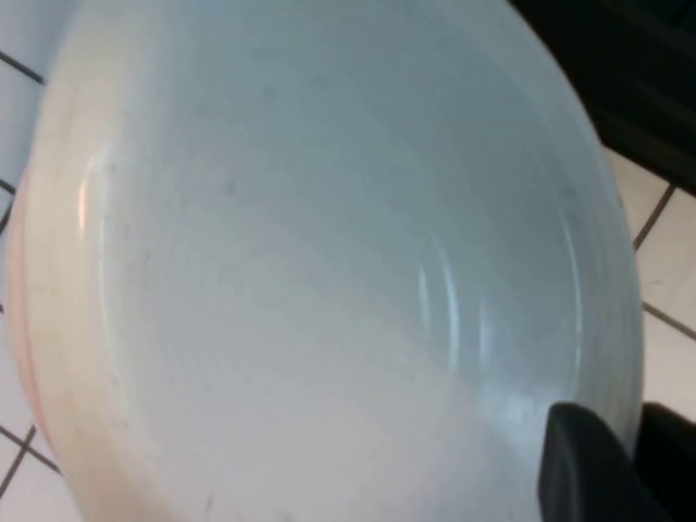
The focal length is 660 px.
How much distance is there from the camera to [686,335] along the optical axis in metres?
0.241

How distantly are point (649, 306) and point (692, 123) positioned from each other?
66 mm

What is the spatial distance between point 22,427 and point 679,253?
26.6cm

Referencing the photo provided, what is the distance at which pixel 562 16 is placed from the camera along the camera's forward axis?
8.85 inches

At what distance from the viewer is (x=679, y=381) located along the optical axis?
0.794 ft

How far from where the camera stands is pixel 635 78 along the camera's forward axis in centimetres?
22.2

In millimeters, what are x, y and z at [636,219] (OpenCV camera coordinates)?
(108, -18, 240)

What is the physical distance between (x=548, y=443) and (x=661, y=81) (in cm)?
16.1

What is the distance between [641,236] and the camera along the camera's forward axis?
0.241m

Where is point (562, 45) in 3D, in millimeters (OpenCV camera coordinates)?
(76, -76, 225)

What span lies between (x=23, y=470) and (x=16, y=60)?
16.8cm

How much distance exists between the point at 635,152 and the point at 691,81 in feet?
0.093

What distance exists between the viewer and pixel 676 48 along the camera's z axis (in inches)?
8.68

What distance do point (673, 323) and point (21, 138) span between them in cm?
25.9

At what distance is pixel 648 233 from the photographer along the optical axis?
0.241m

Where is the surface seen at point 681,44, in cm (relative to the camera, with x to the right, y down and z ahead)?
(11.4, -7.5, 22.0)

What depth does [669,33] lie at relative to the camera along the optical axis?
220 mm

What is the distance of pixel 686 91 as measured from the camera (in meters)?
0.219
